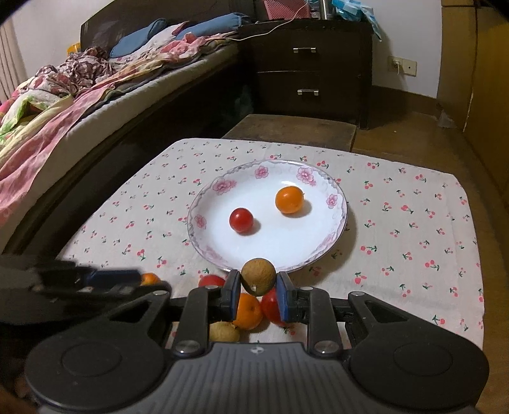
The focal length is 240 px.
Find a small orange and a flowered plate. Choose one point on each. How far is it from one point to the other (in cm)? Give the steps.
Small orange: pixel (289, 197), depth ≈ 28.0 cm
Flowered plate: pixel (292, 240), depth ≈ 26.9 cm
Difference across the image ≈ 5.1 cm
Depth difference = 28.0 - 26.9 = 1.1 cm
Distance = √(difference across the image² + depth difference²) = √(5.1² + 1.1²) = 5.2 cm
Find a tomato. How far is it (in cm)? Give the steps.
Location: (241, 219)
Edges: (231, 212), (251, 228)
Size in the image = √((251 - 231)² + (228 - 212)²) = 26 px
Real size ≈ 2.9 cm
Distance = focal length · real size / size in the image = 240 · 2.9 / 26 = 26.8 cm
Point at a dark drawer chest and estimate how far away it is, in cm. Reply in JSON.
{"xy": [310, 68], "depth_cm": 84.2}
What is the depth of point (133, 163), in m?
0.50
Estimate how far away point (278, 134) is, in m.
0.48
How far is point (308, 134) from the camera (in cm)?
46.7
